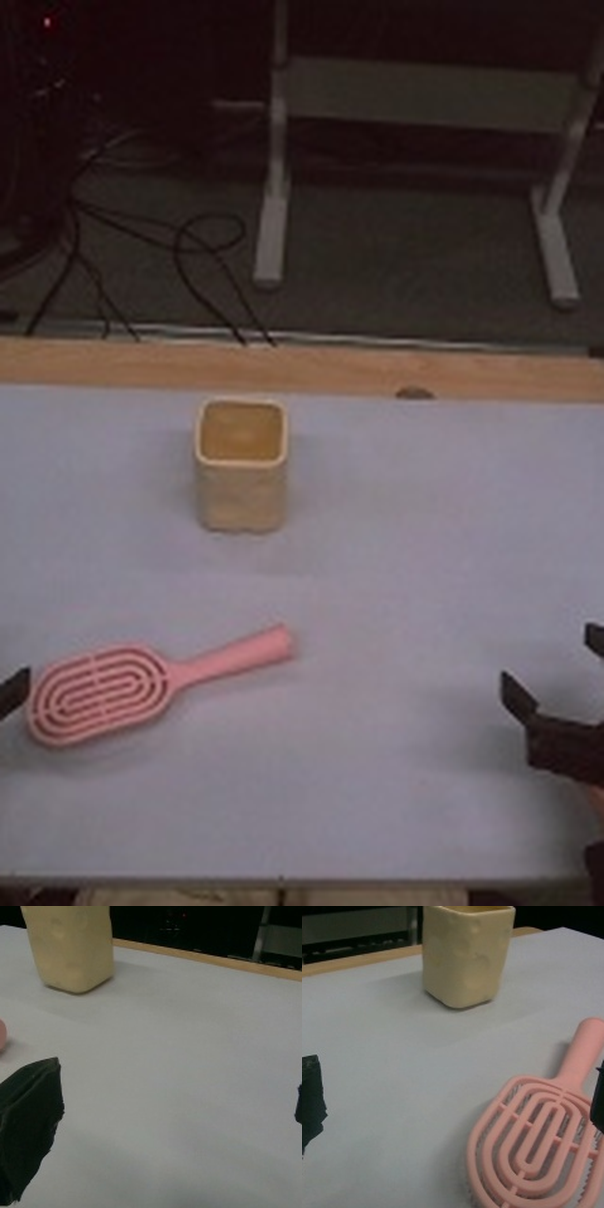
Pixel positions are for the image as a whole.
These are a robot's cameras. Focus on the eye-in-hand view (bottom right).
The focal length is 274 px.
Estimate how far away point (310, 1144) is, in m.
0.19
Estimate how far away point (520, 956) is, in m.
0.49
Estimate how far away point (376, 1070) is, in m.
0.25
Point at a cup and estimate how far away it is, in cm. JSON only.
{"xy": [468, 954], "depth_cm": 28.9}
